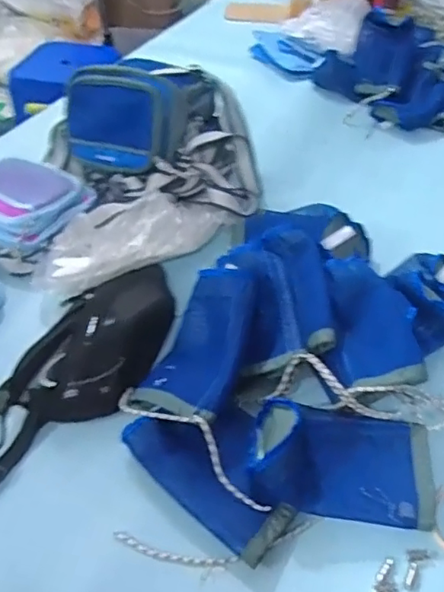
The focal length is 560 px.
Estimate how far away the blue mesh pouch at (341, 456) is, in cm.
63.2
